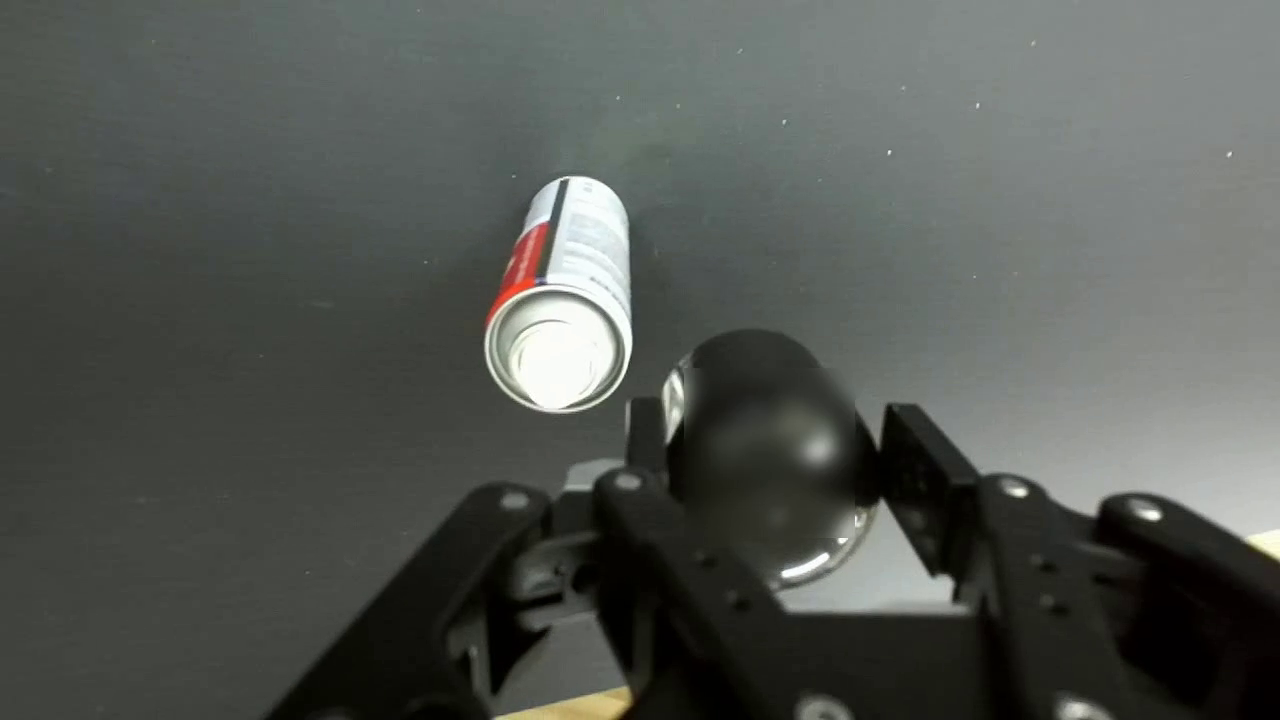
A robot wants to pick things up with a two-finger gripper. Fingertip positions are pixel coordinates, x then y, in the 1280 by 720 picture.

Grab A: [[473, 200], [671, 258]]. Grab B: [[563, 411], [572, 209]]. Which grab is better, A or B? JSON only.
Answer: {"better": "B", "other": "slips"}

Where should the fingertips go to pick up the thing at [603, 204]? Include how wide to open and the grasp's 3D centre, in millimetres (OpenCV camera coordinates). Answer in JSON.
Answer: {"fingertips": [[464, 302], [657, 331]], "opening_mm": 73, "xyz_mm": [-31, -18, 277]}

